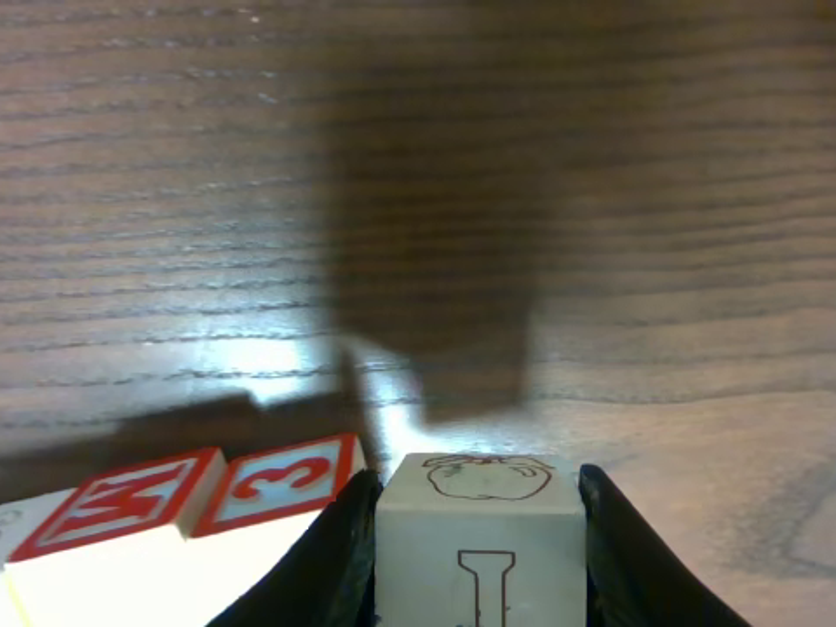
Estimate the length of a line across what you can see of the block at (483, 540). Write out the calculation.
Real size ≈ 2.9 cm
Endpoints: (377, 540), (584, 540)
Size in pixels = 584 - 377 = 207 px
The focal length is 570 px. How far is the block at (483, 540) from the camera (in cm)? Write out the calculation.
Distance = focal length · real size / size in pixels = 570 · 2.9 / 207 = 8.0 cm
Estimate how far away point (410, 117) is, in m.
0.114
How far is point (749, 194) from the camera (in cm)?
12.6
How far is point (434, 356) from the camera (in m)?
0.127
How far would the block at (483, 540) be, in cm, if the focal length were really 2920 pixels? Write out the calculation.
Distance = focal length · real size / size in pixels = 2920 · 2.9 / 207 = 40.9 cm
